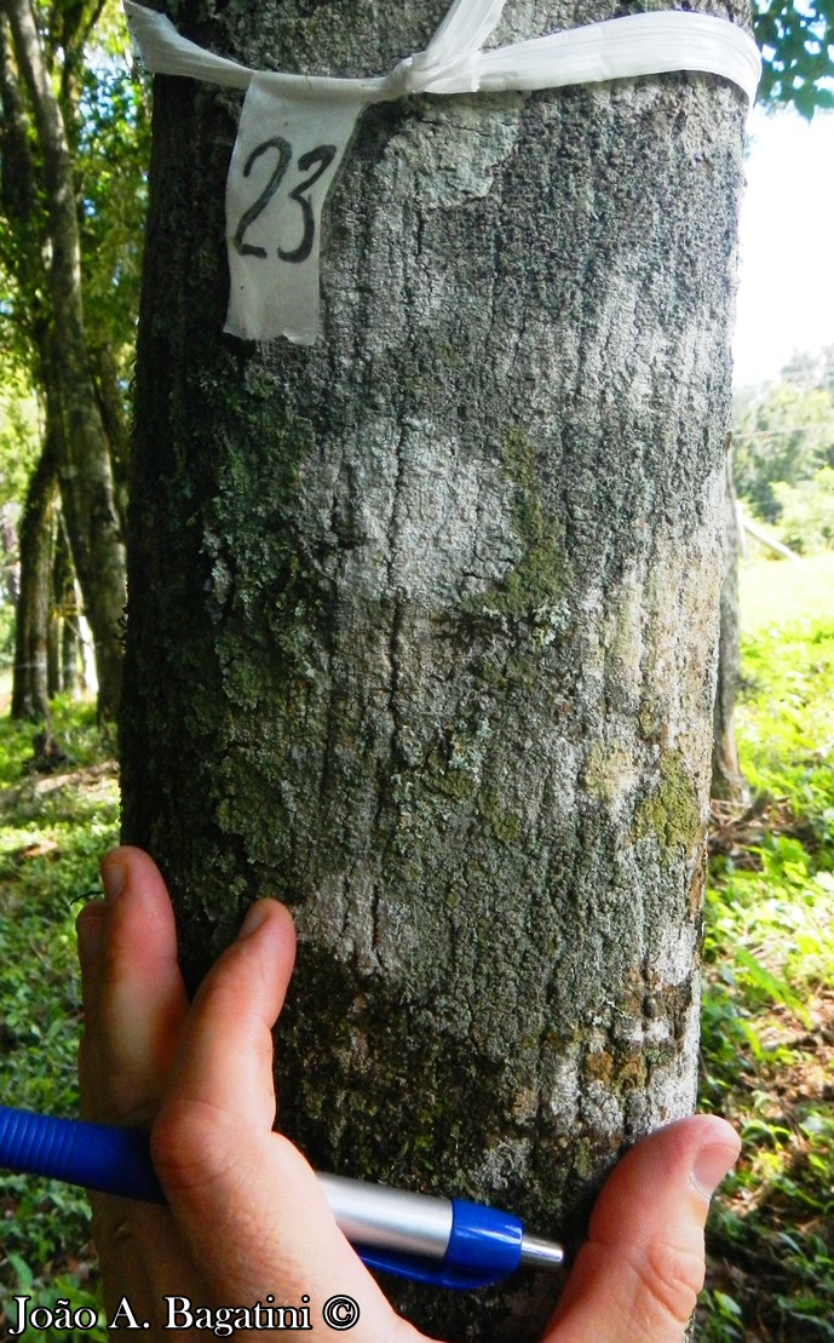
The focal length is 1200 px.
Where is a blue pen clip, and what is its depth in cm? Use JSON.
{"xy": [464, 1251], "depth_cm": 23.3}
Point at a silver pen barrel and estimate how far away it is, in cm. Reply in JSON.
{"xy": [413, 1222], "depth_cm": 23.5}
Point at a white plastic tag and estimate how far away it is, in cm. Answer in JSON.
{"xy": [282, 206], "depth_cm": 24.3}
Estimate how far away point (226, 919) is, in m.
0.252
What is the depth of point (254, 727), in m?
0.249
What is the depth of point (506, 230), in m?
0.238
